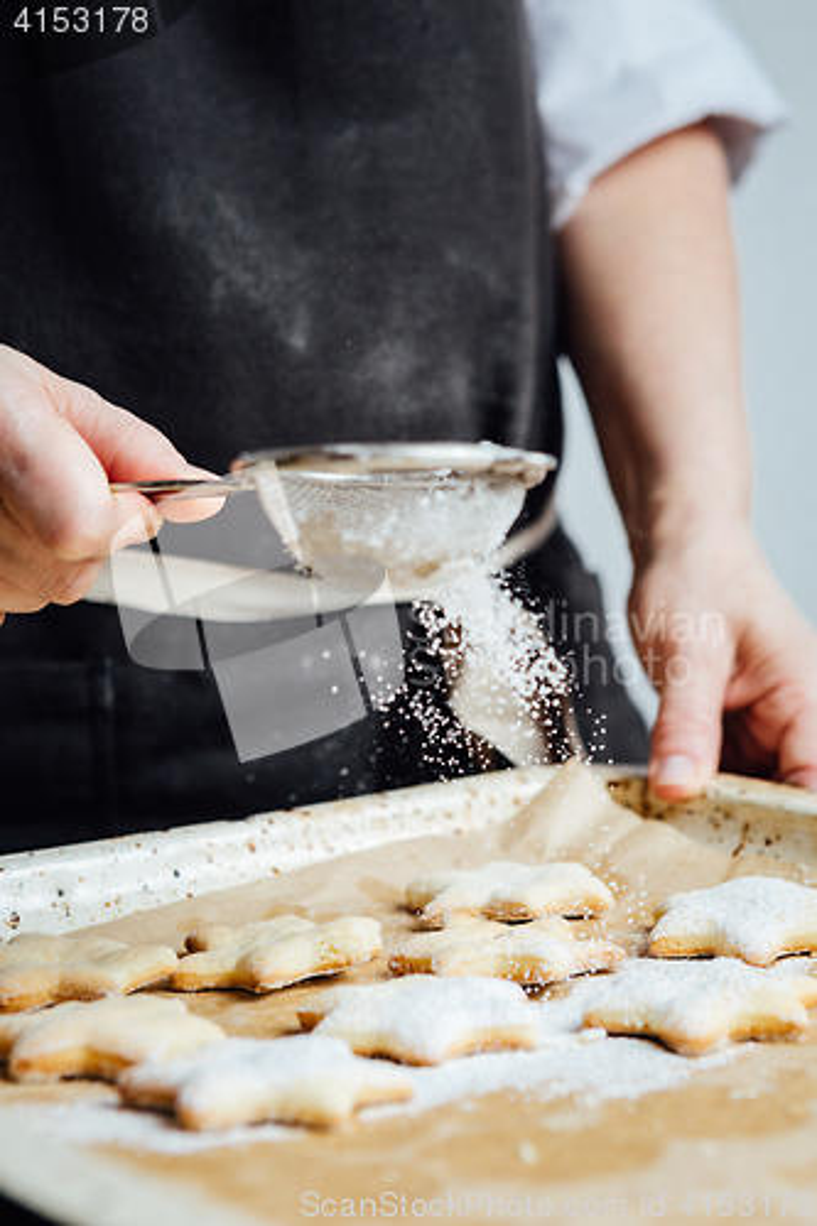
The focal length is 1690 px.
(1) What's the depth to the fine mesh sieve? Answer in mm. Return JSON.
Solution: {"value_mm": 540}
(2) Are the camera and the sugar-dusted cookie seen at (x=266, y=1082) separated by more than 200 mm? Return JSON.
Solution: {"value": true}
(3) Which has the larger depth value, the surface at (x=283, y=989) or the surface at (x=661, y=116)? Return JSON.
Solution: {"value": "surface at (x=661, y=116)"}
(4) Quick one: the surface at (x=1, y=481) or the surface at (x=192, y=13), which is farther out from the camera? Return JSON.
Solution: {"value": "surface at (x=192, y=13)"}
